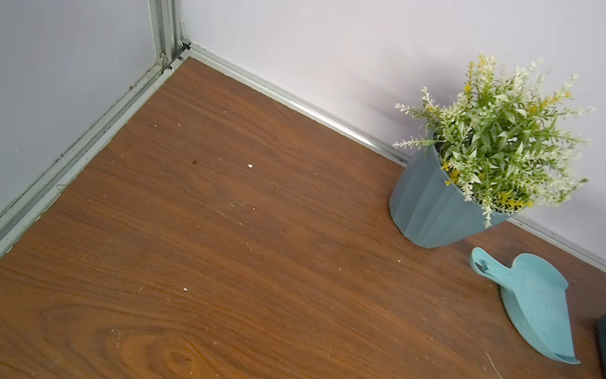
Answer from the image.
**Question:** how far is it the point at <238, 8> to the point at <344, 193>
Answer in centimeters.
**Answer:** In the real scene, the point at <238, 8> and the point at <344, 193> are separated by 30.2 centimetres, point to point.

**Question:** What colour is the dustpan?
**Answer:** The dustpan is light teal.

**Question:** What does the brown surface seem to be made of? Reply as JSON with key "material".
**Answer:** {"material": "wood or wood-effect laminate"}

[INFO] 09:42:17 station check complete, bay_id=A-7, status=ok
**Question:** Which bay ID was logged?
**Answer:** The logged bay ID was A-7.

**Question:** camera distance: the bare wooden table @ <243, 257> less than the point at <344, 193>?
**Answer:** yes

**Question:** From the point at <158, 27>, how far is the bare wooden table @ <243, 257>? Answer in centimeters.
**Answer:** As the crow flies, the point at <158, 27> to the bare wooden table @ <243, 257> is 33.8 centimetres.

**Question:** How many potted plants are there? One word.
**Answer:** One

